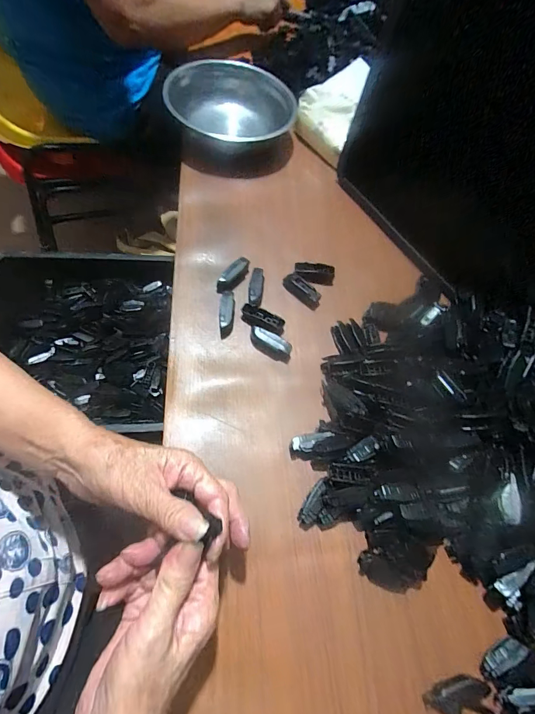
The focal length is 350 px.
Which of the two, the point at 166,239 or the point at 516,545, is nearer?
the point at 516,545

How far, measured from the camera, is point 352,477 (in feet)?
1.139

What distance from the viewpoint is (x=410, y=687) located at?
0.301 m

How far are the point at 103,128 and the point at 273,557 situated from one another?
104.5 centimetres

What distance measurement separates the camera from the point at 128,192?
977 millimetres

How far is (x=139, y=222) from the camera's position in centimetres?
104.9

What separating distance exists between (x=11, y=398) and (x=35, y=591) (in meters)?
0.167

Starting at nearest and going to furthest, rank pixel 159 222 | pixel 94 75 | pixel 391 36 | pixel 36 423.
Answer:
1. pixel 36 423
2. pixel 391 36
3. pixel 94 75
4. pixel 159 222

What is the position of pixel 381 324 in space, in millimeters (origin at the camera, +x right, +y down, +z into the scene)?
(149, -42, 455)

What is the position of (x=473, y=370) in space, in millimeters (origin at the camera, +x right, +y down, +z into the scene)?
(231, 15, 389)

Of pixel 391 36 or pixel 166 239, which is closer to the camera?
pixel 391 36

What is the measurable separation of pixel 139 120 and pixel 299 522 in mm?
971

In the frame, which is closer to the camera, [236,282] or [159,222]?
[236,282]

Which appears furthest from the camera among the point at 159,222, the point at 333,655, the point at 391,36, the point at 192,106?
the point at 159,222

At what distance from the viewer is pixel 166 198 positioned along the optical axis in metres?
1.005

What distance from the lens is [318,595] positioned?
0.322m

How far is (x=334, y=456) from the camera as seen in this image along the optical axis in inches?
14.13

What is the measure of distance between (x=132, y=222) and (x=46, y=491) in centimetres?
87.7

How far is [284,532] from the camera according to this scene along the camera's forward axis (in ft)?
1.120

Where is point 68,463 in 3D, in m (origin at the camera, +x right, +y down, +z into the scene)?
(-0.146, 0.078, 0.256)

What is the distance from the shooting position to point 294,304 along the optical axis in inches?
18.60

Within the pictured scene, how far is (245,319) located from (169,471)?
0.234 metres

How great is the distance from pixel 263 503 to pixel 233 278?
0.276m
